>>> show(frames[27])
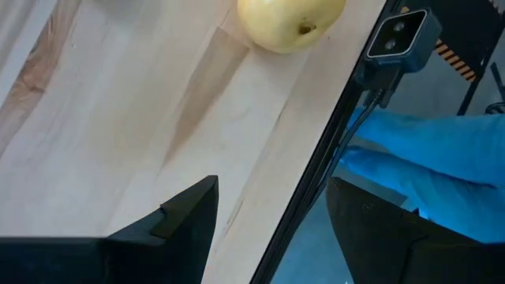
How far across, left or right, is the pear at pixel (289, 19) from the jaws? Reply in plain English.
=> Estimate: 12 mm right.
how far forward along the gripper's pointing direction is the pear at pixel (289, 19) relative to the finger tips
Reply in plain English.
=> Close to 79 mm.
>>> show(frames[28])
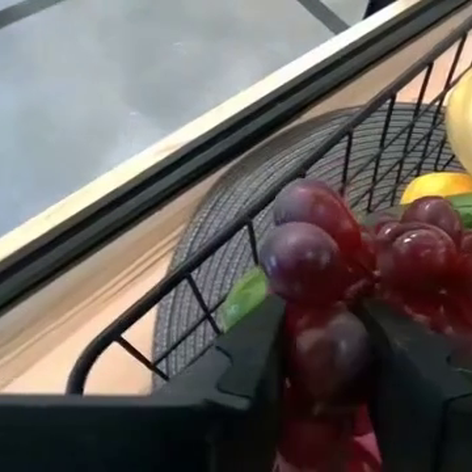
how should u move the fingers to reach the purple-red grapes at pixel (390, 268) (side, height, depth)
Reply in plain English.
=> Move 14 mm right, 14 mm up and 2 mm back.
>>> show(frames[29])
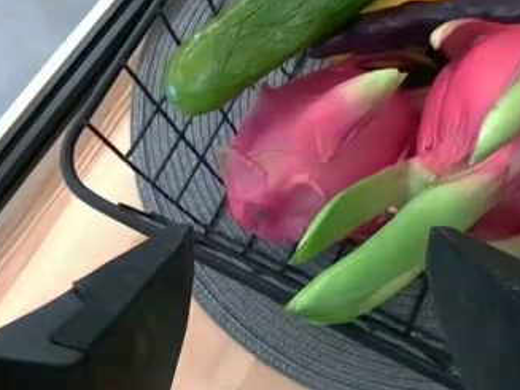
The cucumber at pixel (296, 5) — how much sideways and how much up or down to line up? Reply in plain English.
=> Slide 0 mm left and 42 mm up.
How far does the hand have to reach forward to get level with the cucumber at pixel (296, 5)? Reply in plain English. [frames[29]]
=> It's 147 mm.
